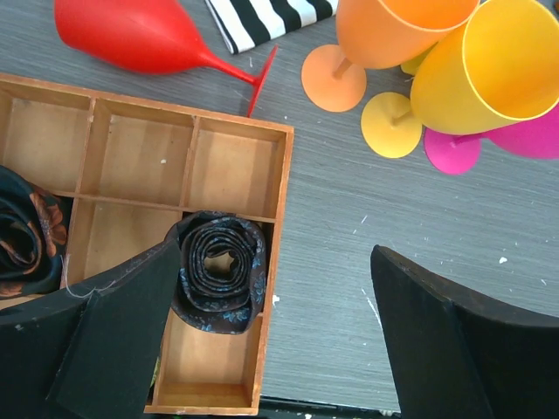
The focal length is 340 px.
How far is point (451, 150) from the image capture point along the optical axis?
393mm

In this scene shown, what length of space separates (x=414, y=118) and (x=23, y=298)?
1.342ft

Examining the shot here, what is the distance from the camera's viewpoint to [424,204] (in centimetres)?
38.8

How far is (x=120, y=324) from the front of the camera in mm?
94

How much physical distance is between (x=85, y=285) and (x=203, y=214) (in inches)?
6.91

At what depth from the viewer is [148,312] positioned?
4.49 inches

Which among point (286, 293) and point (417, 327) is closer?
point (417, 327)

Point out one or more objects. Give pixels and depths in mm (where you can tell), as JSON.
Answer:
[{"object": "red glass", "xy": [140, 35]}, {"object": "compartmented tray", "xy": [279, 188], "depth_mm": 311}]

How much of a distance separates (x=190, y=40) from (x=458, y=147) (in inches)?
12.23

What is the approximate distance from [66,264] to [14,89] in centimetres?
15.4

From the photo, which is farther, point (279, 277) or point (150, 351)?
point (279, 277)

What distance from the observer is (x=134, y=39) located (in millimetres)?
276

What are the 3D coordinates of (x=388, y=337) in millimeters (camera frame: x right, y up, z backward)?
(41, -47, -127)

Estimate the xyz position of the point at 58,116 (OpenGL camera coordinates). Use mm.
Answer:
(-205, 88, -314)

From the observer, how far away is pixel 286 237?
35.7cm

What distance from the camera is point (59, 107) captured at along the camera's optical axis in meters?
0.314

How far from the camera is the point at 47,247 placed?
0.829 feet

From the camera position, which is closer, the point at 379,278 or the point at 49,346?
the point at 49,346
